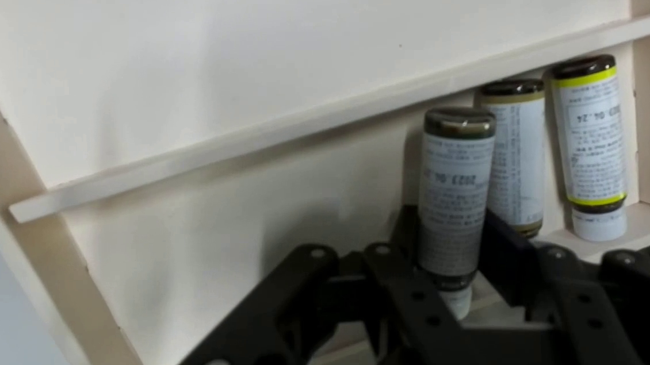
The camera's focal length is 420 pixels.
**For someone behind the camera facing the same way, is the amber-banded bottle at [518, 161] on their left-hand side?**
No.

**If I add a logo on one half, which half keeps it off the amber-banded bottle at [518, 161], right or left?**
Left.

